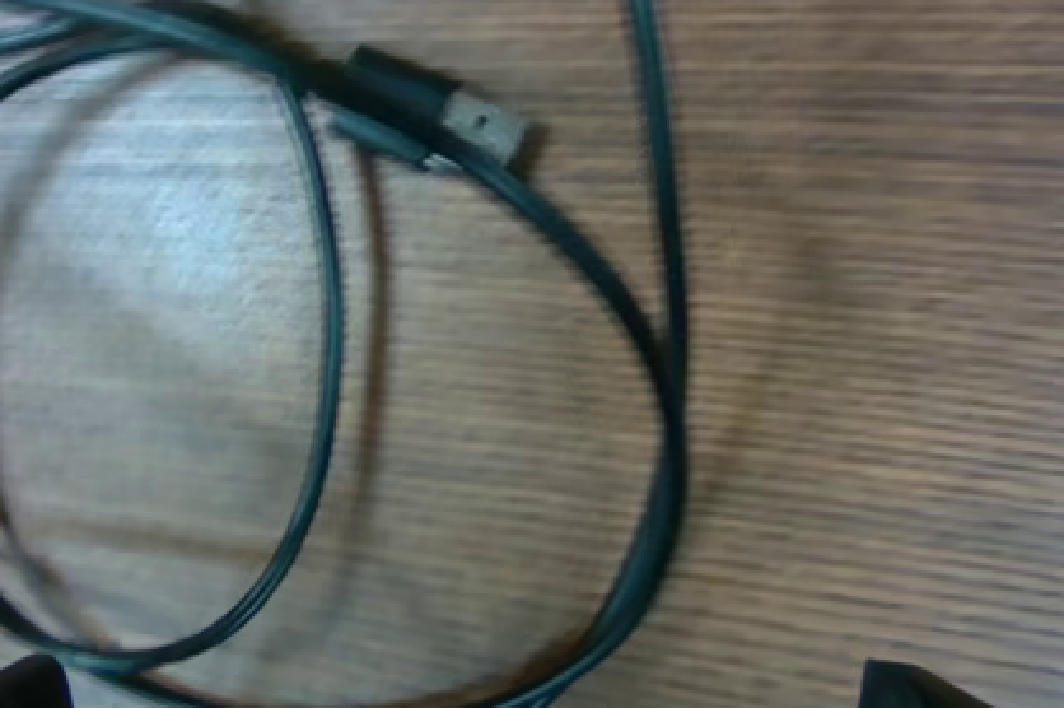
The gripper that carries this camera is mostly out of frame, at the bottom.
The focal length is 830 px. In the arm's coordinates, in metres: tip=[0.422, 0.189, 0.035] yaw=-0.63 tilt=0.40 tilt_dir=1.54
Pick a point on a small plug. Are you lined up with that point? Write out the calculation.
Small plug: at (428, 95)
Where the gripper would land: (537, 579)
Gap right in the image ≈ -0.018 m
Gap up in the image ≈ 0.077 m
Image right, in the arm's axes = (cos(yaw), sin(yaw)) = (cos(-0.63), sin(-0.63)) = (0.808, -0.589)
Image up, in the arm's axes = (-sin(yaw), cos(yaw)) = (0.589, 0.808)
Move = gap right * image right + gap up * image up = -0.018 * (0.808, -0.589) + 0.077 * (0.589, 0.808) = (0.031, 0.073) m
Target = tip + move = (0.422, 0.189) + (0.031, 0.073) = (0.453, 0.262) m
Distance to move = sqrt(0.031^2 + 0.073^2) = 0.079 m
Lined up (within 0.02 m)? 0.079 >= 0.02, so no
